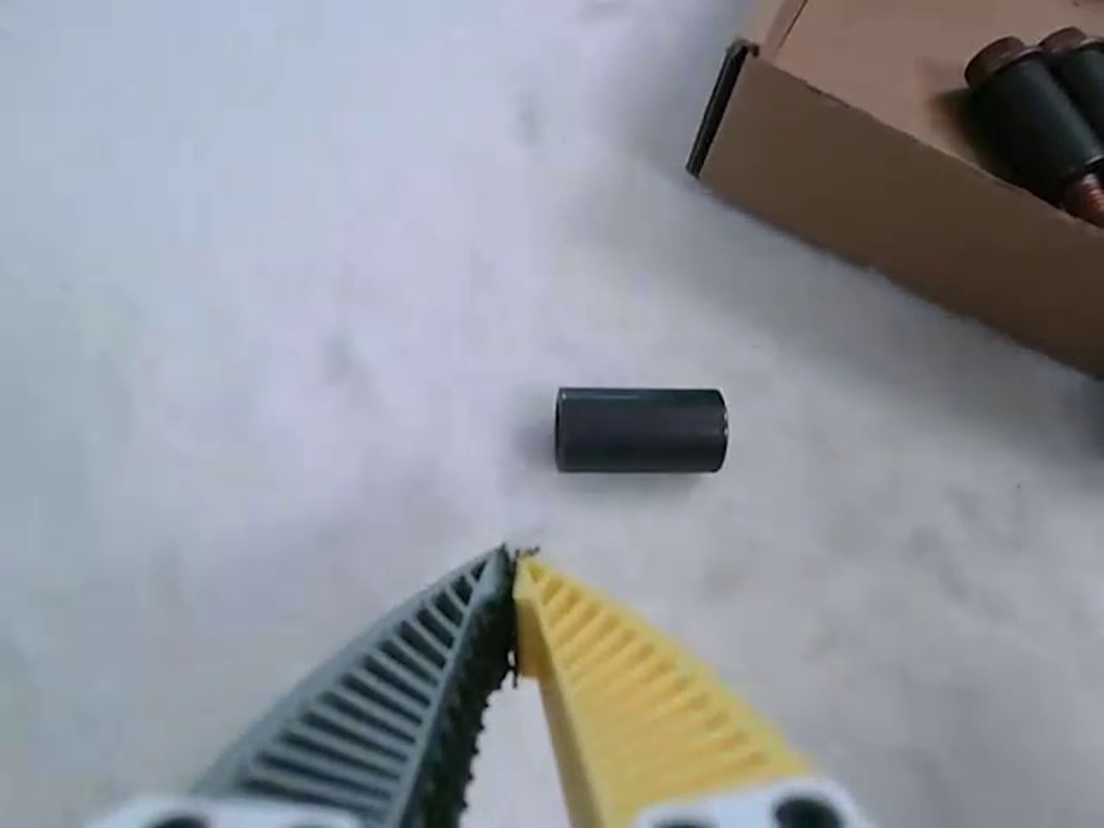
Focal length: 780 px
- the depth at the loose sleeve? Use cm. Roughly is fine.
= 16
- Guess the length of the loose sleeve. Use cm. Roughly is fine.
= 3
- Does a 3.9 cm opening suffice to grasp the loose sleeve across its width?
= Yes.
